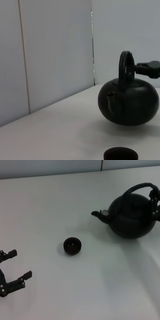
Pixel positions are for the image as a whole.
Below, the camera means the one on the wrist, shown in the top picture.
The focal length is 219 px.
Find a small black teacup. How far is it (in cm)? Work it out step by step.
Location: (121, 154)
Edges: (103, 153), (137, 153)
Span in pixels = 137 - 103 = 34 px
Real span: about 4.9 cm
Distance = focal length * real span / span in pixels = 219 * 4.9 / 34 = 31.6 cm
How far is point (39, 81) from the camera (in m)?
0.662
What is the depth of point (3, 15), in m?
0.543
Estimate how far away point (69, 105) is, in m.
0.689
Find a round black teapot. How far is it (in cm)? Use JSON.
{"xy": [129, 102], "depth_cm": 41.8}
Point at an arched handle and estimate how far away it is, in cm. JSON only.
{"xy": [126, 63], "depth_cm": 45.4}
